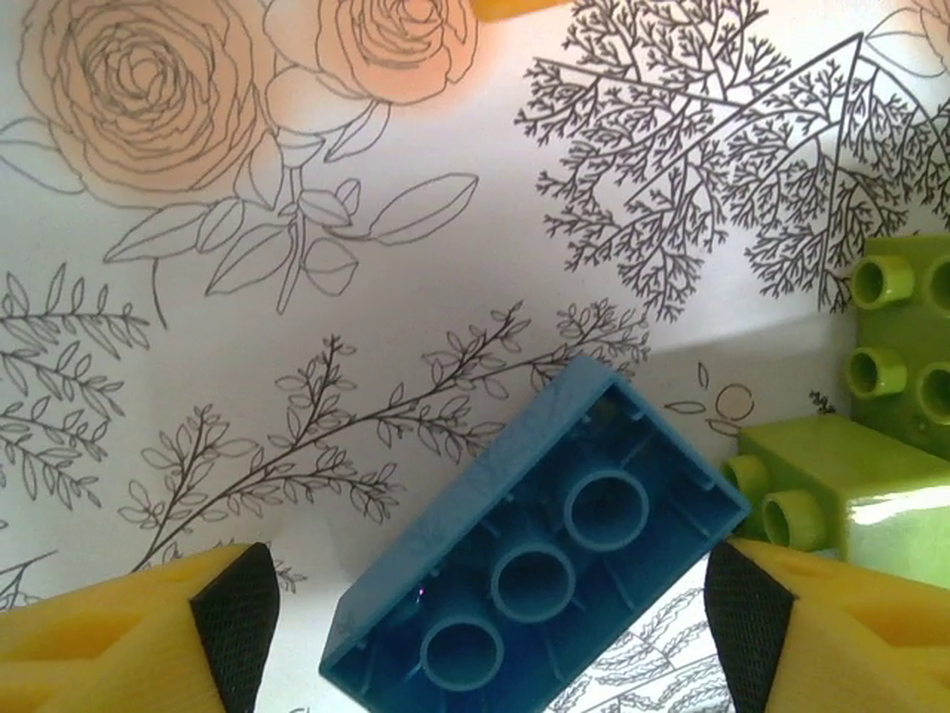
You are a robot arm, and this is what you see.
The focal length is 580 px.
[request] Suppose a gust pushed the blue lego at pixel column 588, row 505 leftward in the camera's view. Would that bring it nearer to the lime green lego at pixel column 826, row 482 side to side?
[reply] No.
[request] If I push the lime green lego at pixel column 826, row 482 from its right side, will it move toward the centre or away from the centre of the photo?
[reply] Toward the centre.
